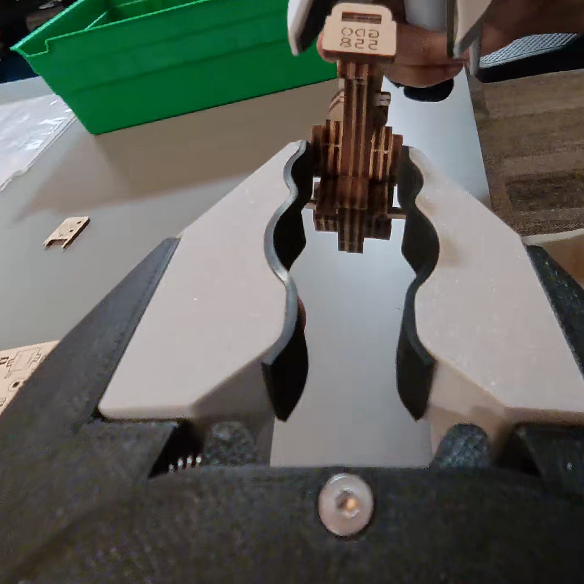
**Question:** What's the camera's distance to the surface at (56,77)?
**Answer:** Looks like 42.6 centimetres.

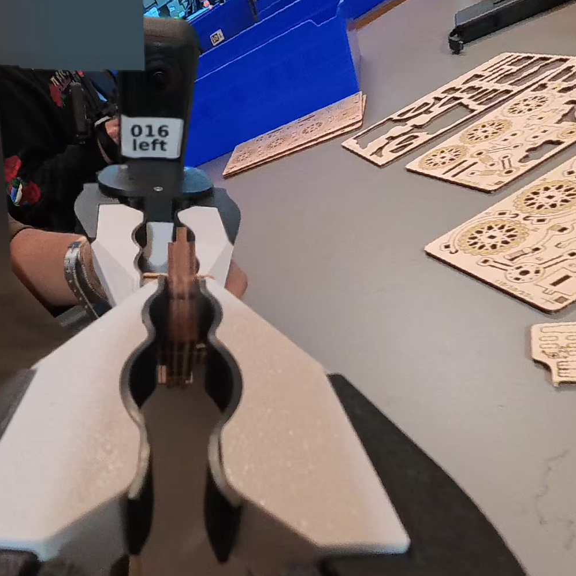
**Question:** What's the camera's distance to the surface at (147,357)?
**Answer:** Looks like 9.7 centimetres.

